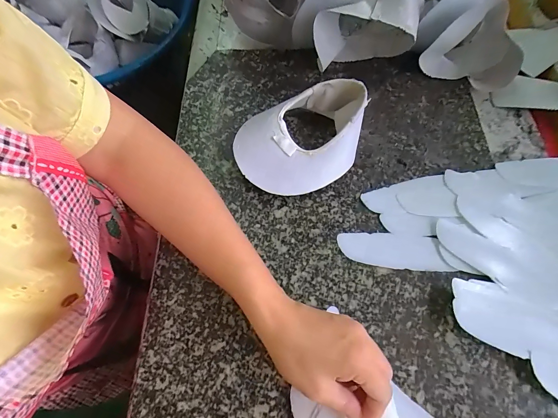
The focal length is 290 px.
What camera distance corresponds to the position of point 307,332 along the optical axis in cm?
21.4

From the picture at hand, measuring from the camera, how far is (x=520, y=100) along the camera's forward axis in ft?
1.321

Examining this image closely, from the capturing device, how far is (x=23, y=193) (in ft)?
0.589

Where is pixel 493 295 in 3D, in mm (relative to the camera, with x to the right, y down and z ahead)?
(205, 83, 278)

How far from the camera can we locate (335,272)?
296 mm

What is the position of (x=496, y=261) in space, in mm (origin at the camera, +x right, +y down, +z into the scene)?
(220, 53, 295)

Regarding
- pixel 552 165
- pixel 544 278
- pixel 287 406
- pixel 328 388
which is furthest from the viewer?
pixel 552 165

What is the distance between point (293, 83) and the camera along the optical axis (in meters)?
0.397

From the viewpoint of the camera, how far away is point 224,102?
1.247 ft

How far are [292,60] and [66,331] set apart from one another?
39.7 centimetres

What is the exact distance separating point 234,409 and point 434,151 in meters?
0.348

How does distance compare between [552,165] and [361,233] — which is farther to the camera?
[552,165]

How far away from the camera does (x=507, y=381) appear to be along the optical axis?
10.21 inches

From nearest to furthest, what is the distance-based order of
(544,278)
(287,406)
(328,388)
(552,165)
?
(328,388) < (287,406) < (544,278) < (552,165)

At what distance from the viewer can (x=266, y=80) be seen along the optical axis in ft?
1.301

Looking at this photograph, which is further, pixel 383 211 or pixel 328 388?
pixel 383 211

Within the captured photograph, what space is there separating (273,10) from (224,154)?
0.201 m

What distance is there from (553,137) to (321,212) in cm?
34.5

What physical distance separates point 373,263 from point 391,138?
0.531 feet

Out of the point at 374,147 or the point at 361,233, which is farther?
the point at 374,147

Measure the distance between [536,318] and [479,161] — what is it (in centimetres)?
17.5

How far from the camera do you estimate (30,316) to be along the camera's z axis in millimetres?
212

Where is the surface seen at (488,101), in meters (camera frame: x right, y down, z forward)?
(0.299, -0.154, 0.416)
